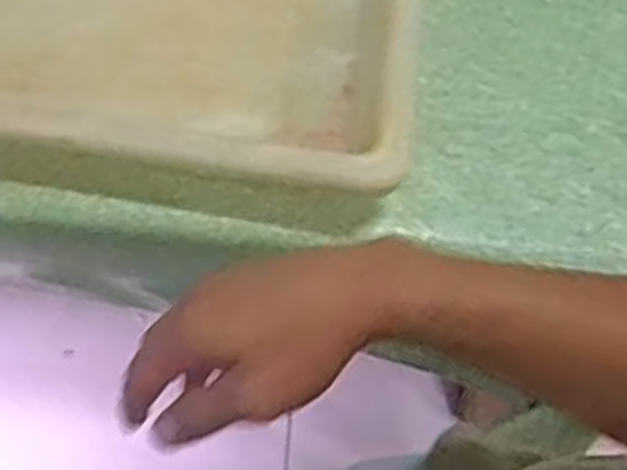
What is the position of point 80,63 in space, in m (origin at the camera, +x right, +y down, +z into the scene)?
(-0.204, -0.152, 0.799)

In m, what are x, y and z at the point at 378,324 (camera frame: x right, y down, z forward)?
(0.026, 0.040, 0.440)

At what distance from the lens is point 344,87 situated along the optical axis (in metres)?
0.820

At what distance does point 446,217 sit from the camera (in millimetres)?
809

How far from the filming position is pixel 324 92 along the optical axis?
0.820 m

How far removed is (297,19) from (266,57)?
0.156 ft

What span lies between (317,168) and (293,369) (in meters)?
0.302

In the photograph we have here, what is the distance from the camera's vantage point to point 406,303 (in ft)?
1.435

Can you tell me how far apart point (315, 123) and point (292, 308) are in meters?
0.400

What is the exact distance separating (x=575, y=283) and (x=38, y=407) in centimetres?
112.5

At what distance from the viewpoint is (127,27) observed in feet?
2.666

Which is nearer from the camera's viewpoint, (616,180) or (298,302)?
(298,302)

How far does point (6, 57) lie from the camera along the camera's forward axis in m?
0.783

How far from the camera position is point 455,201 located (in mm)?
812

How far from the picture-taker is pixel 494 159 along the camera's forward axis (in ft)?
2.713

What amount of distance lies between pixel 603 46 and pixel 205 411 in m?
0.565

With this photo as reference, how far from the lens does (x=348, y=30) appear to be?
2.734 feet

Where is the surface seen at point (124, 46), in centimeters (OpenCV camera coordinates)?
(-16.6, -16.8, 80.8)

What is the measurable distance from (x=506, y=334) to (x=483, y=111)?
0.431m
